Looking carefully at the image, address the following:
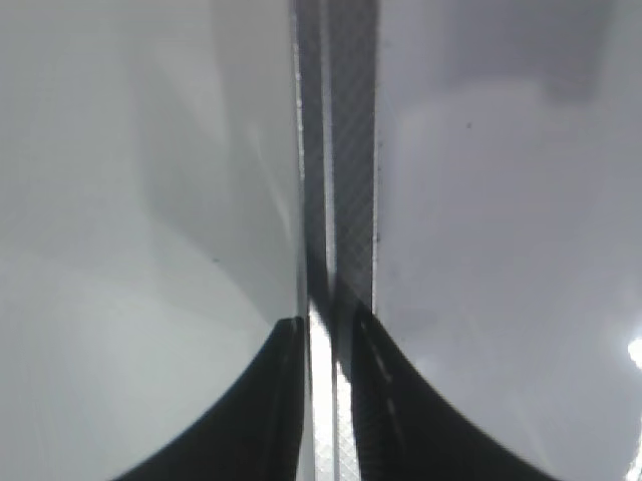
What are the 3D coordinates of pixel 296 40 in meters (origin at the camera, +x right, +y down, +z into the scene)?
(-0.005, -0.038, 0.101)

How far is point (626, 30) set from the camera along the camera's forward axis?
4.16 inches

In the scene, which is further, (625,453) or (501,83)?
(625,453)

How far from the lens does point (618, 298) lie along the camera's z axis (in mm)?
130

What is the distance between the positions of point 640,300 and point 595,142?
0.155 ft

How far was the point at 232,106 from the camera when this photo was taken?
105 millimetres

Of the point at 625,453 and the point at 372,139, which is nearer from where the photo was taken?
the point at 372,139

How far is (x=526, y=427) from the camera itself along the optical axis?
0.145 meters

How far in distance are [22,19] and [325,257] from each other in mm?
79

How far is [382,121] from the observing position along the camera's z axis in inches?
4.28

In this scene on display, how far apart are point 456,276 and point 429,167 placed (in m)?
0.030

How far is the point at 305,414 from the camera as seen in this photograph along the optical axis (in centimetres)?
13.6

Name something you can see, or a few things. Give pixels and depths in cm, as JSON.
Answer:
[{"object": "frame rail", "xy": [335, 149], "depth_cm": 11.0}]

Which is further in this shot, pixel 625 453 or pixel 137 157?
pixel 625 453

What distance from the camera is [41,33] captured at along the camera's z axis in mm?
98

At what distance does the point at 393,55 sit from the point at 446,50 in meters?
0.011

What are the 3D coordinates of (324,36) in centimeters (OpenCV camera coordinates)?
(0.1, -3.8, 10.1)

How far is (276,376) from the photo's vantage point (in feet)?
0.291
